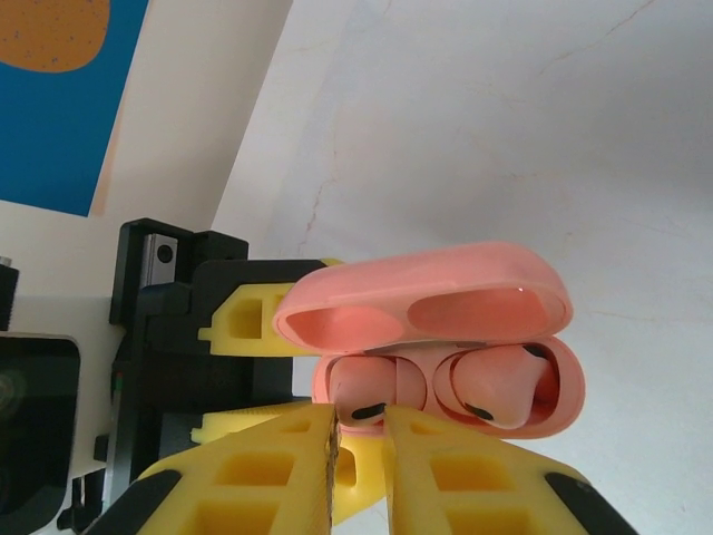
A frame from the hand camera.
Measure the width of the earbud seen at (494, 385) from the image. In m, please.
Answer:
About 0.015 m across.
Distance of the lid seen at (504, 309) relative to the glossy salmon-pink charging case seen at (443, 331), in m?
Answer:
About 0.012 m.
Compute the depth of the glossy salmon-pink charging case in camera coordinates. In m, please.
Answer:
0.087 m, roughly.
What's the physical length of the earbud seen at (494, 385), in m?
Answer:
It's 0.024 m long.
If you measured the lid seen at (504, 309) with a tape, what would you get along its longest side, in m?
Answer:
It's 0.054 m long.
